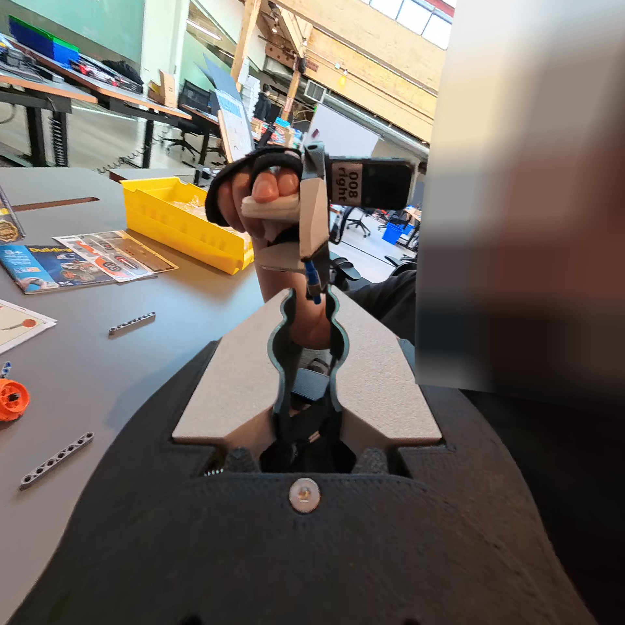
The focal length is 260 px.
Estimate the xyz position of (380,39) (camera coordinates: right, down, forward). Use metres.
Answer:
(1.211, -4.888, 4.701)

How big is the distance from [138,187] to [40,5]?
5.302 m

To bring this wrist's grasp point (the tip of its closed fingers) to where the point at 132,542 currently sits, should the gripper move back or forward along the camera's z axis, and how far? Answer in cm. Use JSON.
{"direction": "back", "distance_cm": 10.8}

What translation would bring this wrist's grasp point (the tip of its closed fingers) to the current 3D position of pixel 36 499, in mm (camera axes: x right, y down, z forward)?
(-230, 171, 66)

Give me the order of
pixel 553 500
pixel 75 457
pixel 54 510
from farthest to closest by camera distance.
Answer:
1. pixel 75 457
2. pixel 54 510
3. pixel 553 500

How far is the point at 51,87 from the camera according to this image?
1.506m

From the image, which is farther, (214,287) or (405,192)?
(214,287)

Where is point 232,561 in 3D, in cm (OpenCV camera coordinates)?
(-1.3, 4.0, 4.2)

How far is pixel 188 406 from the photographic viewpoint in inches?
2.81

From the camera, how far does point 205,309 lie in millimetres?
497

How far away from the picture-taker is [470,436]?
6.4 centimetres

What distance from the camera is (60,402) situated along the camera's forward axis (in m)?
0.280

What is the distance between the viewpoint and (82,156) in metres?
2.685

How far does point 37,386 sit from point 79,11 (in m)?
6.149

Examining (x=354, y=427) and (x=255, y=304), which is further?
(x=255, y=304)

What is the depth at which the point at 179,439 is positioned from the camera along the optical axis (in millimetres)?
64

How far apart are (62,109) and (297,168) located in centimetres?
244.3

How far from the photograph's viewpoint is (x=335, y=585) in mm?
40

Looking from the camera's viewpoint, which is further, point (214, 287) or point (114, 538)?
point (214, 287)

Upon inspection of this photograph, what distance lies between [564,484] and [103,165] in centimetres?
381.6

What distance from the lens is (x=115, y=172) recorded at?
0.871m

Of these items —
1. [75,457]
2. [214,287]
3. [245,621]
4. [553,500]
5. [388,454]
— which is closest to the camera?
[245,621]

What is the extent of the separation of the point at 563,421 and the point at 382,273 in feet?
12.908

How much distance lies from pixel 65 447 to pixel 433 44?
6.953 metres

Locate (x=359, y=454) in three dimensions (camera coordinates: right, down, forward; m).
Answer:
(0.013, 0.040, 0.074)

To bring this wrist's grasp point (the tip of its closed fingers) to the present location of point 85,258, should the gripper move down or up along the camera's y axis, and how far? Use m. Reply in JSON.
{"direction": "up", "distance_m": 0.081}

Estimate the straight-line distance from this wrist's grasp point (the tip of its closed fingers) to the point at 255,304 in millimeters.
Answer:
443
